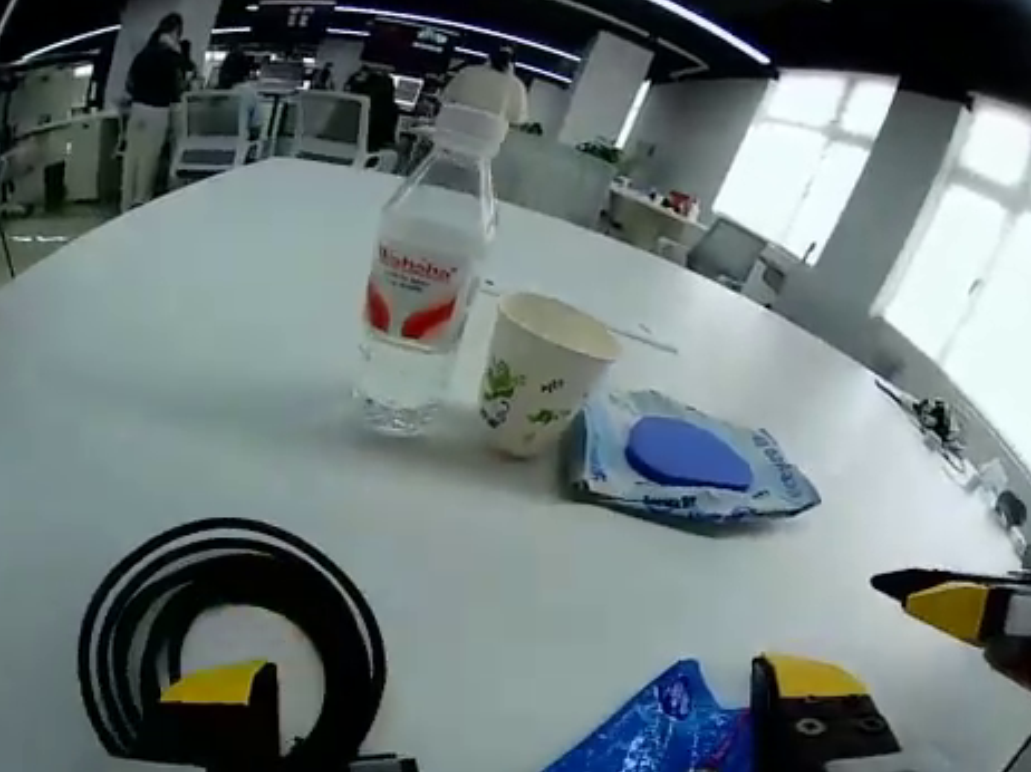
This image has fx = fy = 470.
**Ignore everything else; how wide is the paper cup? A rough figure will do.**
2 inches.

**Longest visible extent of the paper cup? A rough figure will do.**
4 inches.

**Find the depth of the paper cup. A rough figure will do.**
9 inches.

